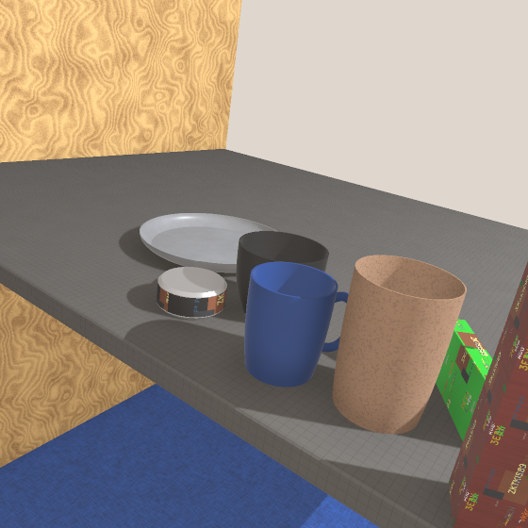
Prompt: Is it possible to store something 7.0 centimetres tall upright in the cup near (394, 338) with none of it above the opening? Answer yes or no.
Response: Yes

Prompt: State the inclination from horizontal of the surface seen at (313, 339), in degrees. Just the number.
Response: 87

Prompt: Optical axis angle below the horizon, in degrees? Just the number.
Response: 21

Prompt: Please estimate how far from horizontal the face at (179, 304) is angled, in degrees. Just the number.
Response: 90

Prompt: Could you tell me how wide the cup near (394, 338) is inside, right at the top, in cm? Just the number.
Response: 9.3

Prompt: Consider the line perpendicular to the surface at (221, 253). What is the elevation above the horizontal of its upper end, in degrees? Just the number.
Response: 90

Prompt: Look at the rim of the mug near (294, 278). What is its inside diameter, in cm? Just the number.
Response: 8.1

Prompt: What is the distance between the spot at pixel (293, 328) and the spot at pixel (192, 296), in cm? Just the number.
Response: 16.2

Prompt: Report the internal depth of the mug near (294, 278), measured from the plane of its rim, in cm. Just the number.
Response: 9.5

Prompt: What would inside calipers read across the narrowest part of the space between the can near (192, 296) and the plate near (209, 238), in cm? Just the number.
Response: 3.8

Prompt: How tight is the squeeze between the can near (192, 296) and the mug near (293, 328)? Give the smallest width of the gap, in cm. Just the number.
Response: 7.6

